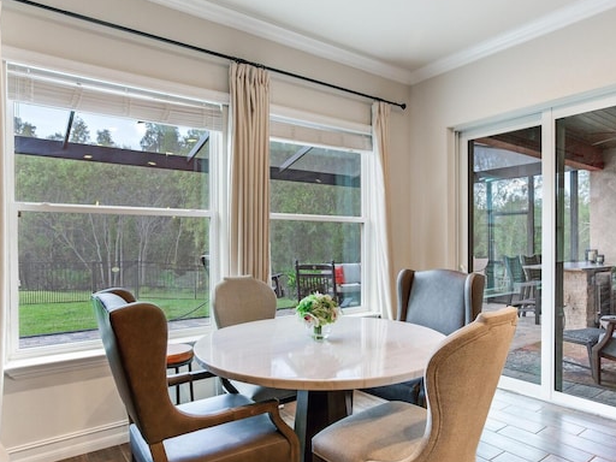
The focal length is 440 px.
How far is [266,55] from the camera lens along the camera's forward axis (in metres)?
3.42

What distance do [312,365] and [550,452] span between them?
5.65 ft

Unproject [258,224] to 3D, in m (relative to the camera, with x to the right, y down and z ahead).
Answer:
(-0.36, -0.05, 3.20)

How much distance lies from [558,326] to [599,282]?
466 mm

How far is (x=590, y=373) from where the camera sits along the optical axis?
3.09 metres

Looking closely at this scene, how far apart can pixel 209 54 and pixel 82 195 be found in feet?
4.20

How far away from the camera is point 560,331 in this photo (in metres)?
3.25

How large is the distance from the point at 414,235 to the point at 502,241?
86 cm

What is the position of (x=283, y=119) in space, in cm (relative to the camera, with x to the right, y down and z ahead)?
(-19, -89, 355)

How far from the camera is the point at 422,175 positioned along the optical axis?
4195 millimetres

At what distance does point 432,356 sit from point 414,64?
133 inches

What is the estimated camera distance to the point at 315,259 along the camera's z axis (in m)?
3.82

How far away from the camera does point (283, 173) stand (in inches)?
143

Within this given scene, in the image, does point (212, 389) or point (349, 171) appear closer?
point (212, 389)

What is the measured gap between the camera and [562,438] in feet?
8.60

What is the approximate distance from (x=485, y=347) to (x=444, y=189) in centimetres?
282

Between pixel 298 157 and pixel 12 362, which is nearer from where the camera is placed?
pixel 12 362

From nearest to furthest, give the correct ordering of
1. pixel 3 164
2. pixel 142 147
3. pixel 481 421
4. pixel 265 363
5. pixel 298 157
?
pixel 481 421 → pixel 265 363 → pixel 3 164 → pixel 142 147 → pixel 298 157

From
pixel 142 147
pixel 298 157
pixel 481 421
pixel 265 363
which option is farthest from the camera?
pixel 298 157

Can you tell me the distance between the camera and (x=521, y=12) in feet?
10.1

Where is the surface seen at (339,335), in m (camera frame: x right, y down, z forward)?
(0.17, 0.56, 2.34)

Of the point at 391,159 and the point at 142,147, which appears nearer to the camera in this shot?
the point at 142,147

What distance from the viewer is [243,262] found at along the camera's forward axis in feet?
10.3
